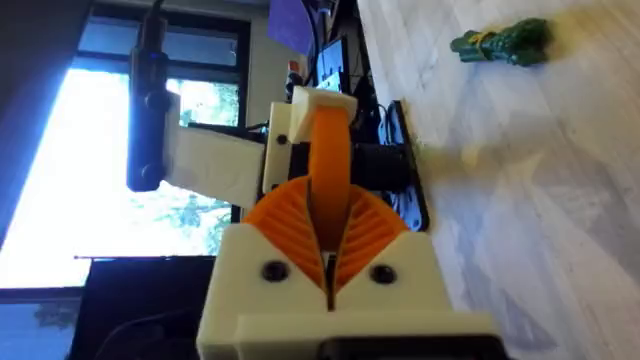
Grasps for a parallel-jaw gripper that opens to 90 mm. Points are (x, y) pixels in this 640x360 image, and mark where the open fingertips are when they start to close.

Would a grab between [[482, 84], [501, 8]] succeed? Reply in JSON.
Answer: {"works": true}

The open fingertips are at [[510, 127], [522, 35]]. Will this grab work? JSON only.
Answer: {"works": false, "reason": "finger_hits_object"}

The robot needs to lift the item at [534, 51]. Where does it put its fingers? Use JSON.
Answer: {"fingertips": [[493, 74], [505, 19]]}

